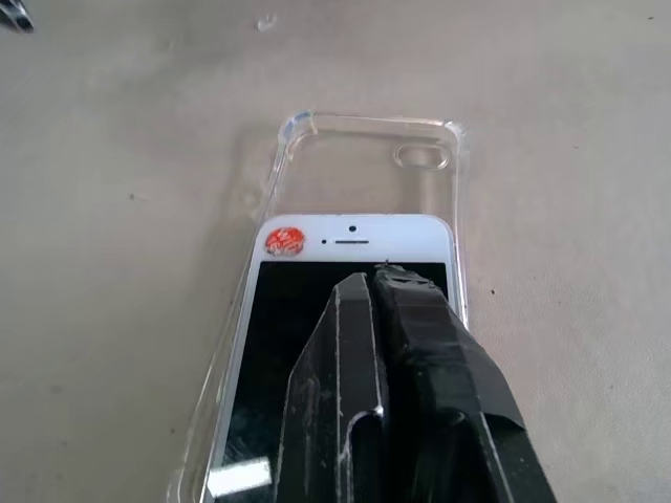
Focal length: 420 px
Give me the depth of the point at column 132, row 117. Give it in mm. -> about 163 mm
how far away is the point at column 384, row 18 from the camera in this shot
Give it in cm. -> about 17.2 cm
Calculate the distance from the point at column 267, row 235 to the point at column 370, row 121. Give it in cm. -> about 6.1 cm
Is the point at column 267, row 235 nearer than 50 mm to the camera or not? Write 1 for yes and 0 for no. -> 0
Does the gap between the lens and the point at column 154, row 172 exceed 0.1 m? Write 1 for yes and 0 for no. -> 1
